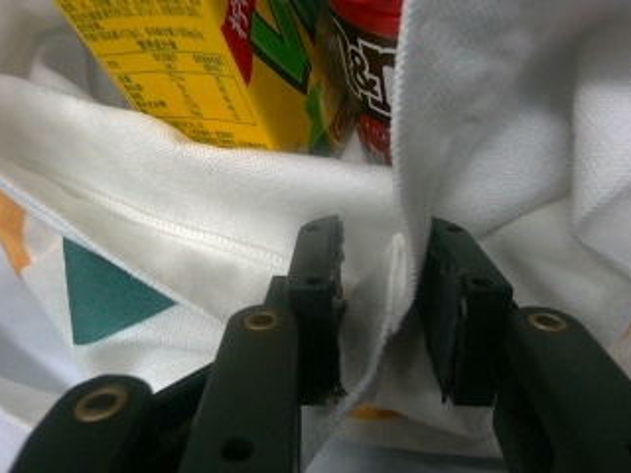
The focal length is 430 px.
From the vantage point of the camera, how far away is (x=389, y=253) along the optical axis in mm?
92

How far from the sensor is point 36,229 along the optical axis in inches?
5.92

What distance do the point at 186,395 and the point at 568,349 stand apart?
56 mm

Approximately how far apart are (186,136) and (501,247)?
0.09 meters

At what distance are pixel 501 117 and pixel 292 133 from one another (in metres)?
0.06

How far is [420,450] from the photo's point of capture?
0.321 feet

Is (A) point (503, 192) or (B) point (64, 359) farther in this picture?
(B) point (64, 359)

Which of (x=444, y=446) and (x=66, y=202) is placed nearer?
(x=444, y=446)

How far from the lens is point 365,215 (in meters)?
0.10

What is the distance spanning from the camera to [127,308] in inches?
4.77

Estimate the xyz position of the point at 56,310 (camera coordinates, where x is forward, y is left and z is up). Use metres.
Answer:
(0.135, 0.080, -0.023)

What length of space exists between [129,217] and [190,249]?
0.104 ft

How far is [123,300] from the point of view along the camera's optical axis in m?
0.12

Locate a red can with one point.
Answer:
(363, 67)

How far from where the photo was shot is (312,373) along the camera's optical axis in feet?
0.25

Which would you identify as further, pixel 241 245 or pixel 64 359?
pixel 64 359

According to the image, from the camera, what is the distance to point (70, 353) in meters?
0.13

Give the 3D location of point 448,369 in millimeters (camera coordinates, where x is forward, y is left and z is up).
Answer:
(75, -24, -24)

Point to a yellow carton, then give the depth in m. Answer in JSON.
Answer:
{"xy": [186, 67], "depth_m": 0.105}
